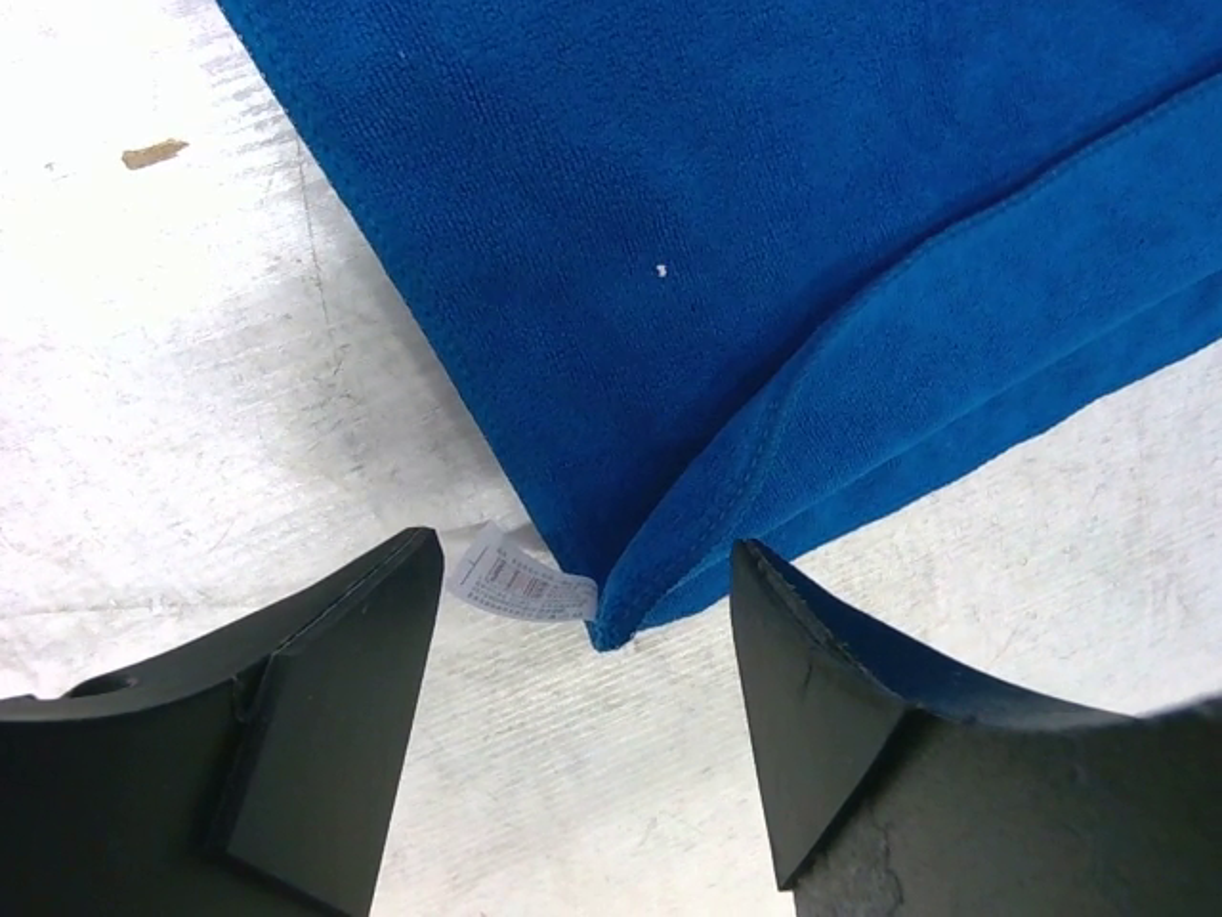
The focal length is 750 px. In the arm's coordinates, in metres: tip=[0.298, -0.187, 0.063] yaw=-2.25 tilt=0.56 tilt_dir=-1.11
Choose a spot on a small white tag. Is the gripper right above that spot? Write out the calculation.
Small white tag: pixel (499, 577)
Where the gripper would land: (546, 473)
Gap right in the picture ≈ -0.013 m
Gap up in the picture ≈ -0.026 m
Picture right, in the arm's axes = (cos(yaw), sin(yaw)) = (cos(-2.25), sin(-2.25)) = (-0.628, -0.778)
Picture up, in the arm's axes = (-sin(yaw), cos(yaw)) = (0.778, -0.628)
Move = gap right × picture right + gap up × picture up = -0.013 × (-0.628, -0.778) + (-0.026) × (0.778, -0.628) = (-0.012, 0.026) m
Goal = tip + move = (0.298, -0.187) + (-0.012, 0.026) = (0.286, -0.161) m
Distance to move = √((-0.012)² + 0.026²) = 0.029 m
Lined up (within 0.02 m)? 0.029 ≥ 0.02, so no
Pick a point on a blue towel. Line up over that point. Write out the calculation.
Blue towel: pixel (749, 268)
Where the gripper would land: (546, 473)
Gap right in the picture ≈ 0.049 m
Gap up in the picture ≈ 0.049 m
Picture right, in the arm's axes = (cos(yaw), sin(yaw)) = (cos(-2.25), sin(-2.25)) = (-0.628, -0.778)
Picture up, in the arm's axes = (-sin(yaw), cos(yaw)) = (0.778, -0.628)
Move = gap right × picture right + gap up × picture up = 0.049 × (-0.628, -0.778) + 0.049 × (0.778, -0.628) = (0.007, -0.069) m
Goal = tip + move = (0.298, -0.187) + (0.007, -0.069) = (0.305, -0.256) m
Distance to move = √(0.007² + (-0.069)²) = 0.069 m
Lined up before the move (within 0.02 m)? 0.069 ≥ 0.02, so no
